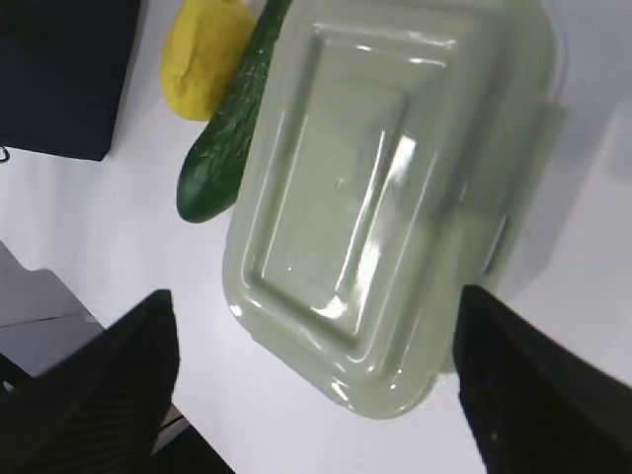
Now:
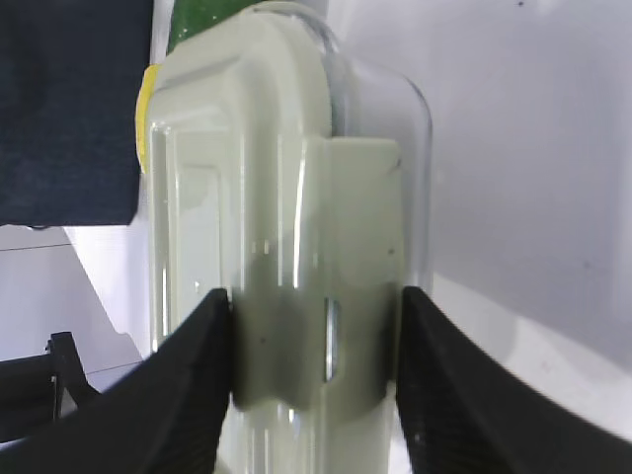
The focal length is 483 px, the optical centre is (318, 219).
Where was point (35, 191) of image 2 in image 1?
[21, 108]
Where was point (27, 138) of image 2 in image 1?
[26, 54]
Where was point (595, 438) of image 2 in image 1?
on the gripper
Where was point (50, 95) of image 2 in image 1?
[57, 15]
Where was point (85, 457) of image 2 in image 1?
on the gripper
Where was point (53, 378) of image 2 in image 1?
out of view
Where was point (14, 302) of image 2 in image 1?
out of view
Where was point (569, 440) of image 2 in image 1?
on the gripper
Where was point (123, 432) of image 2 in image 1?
on the gripper
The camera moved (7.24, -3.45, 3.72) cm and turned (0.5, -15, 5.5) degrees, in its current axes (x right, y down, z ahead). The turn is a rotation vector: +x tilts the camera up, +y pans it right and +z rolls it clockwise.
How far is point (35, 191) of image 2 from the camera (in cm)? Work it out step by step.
In image 1: (21, 108)
Lens distortion: small
Corrected for the turn = (21, 108) rotated by (-0.5, 15, -5.5) degrees = (167, 145)
Parallax in x = 167 - 35 = 132 px
Pixels from centre = 167 - 318 = -151 px
Depth = (focal length × move right - pixels from centre × move ahead) / parallax = (483 × 7.24 - (-151) × 3.72) / 132 = (3496.92 - (-561.72)) / 132 = 4058.64 / 132 = 30.7 cm
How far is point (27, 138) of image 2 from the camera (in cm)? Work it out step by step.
In image 1: (26, 54)
Lens distortion: small
Corrected for the turn = (26, 54) rotated by (-0.5, 15, -5.5) degrees = (166, 97)
Parallax in x = 166 - 27 = 139 px
Pixels from centre = 166 - 318 = -152 px
Depth = (focal length × move right - pixels from centre × move ahead) / parallax = (483 × 7.24 - (-152) × 3.72) / 139 = (3496.92 - (-565.44)) / 139 = 4062.36 / 139 = 29.2 cm
